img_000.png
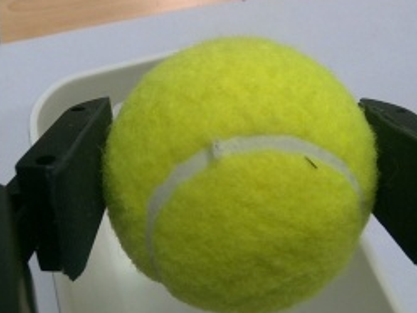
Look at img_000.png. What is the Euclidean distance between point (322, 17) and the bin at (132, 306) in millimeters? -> 256 mm
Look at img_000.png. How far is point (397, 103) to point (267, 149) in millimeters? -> 225 mm
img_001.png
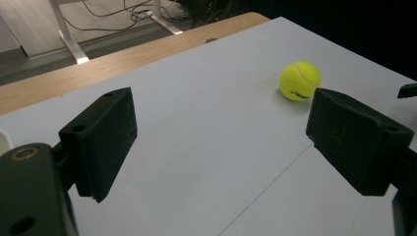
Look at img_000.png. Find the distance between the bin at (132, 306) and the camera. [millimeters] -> 191 mm
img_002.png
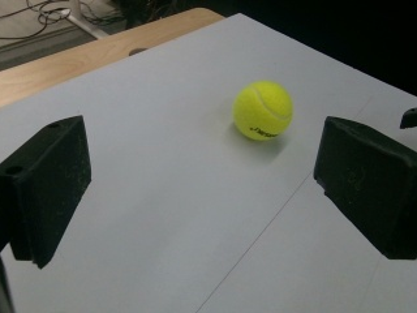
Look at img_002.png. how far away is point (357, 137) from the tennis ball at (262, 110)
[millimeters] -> 216 mm
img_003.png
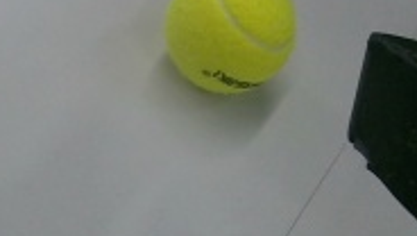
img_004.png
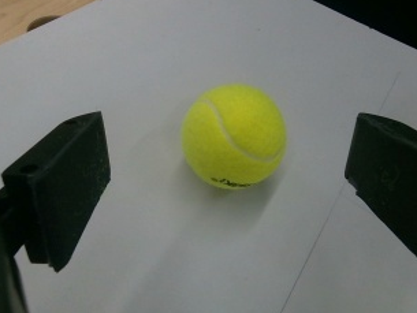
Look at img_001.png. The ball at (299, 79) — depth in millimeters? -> 333 mm
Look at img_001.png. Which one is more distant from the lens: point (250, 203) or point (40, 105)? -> Point (40, 105)
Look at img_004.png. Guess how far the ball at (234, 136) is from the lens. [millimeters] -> 159 mm
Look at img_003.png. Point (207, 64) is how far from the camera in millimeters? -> 236 mm
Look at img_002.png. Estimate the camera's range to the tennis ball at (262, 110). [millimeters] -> 297 mm
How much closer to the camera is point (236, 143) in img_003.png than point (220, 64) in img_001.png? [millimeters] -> 171 mm
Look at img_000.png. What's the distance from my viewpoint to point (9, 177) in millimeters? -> 227 mm
